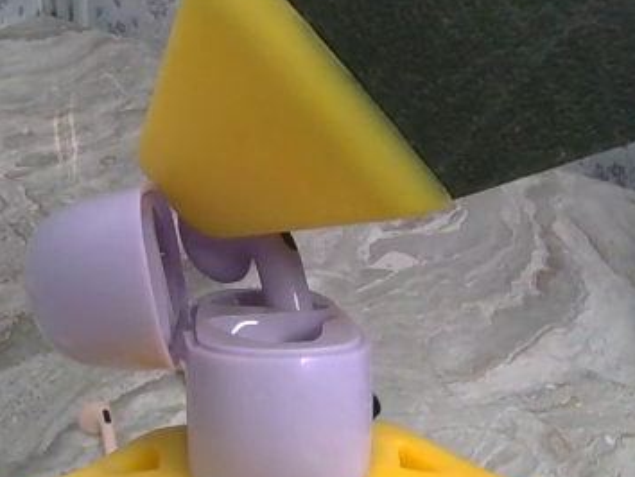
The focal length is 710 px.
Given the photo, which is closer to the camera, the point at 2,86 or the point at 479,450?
the point at 479,450

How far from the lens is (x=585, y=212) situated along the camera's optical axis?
591 millimetres

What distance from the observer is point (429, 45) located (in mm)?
66

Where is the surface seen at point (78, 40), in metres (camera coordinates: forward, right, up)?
(0.737, -0.260, 0.215)

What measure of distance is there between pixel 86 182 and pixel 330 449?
478mm

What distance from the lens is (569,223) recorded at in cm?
57.3

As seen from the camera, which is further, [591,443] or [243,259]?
[591,443]

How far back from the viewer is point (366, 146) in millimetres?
70

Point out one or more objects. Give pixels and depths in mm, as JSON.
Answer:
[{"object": "charging case", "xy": [282, 443], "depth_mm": 69}]

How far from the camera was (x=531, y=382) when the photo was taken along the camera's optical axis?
414 millimetres

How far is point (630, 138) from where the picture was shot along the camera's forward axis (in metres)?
0.068

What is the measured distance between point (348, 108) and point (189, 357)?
1.19 inches

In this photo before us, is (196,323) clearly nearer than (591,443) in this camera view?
Yes

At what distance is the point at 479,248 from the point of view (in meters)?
0.522

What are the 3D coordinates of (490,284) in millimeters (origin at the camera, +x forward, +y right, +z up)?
(488, 116, -31)

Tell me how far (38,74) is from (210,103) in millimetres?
649

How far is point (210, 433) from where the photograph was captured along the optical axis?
0.071 meters

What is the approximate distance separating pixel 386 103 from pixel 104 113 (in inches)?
22.85
